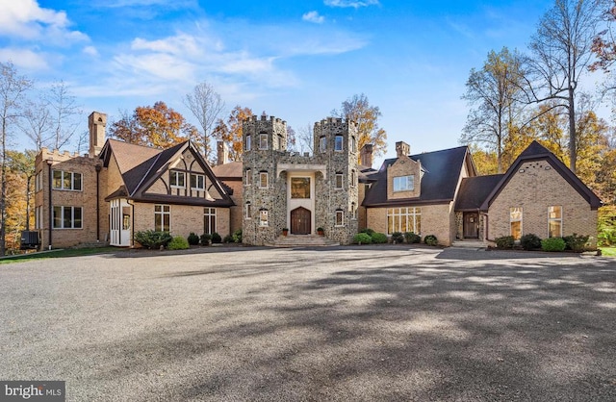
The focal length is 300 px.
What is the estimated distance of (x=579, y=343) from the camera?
433 cm

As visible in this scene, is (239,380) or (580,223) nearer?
(239,380)

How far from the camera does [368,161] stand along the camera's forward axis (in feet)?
102

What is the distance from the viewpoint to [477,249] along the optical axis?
18.0 m

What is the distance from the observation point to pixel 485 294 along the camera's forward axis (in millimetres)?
7027

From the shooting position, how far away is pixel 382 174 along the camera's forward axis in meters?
27.2

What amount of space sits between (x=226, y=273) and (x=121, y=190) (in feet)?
46.9

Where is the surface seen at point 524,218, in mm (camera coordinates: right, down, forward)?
(12749, 1051, 17688)

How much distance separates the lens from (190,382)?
11.0 feet

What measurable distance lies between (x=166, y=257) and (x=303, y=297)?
10.8 meters

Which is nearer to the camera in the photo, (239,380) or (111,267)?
(239,380)

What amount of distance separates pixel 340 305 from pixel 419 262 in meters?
7.48

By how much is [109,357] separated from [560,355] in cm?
601

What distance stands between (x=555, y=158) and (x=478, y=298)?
15.1 m

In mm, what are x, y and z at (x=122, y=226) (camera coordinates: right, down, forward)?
(-12322, 1696, 19938)

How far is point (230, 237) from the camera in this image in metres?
23.1

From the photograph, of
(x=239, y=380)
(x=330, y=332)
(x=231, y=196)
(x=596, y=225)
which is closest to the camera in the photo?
(x=239, y=380)

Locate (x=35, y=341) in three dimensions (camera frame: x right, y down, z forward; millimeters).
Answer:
(-4171, 2155, 4582)

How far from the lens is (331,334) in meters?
4.67

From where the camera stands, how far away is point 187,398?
3.03m

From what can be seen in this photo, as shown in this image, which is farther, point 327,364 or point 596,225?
point 596,225

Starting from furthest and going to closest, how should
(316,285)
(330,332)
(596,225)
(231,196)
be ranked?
(231,196), (596,225), (316,285), (330,332)

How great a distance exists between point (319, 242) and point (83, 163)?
18163 millimetres
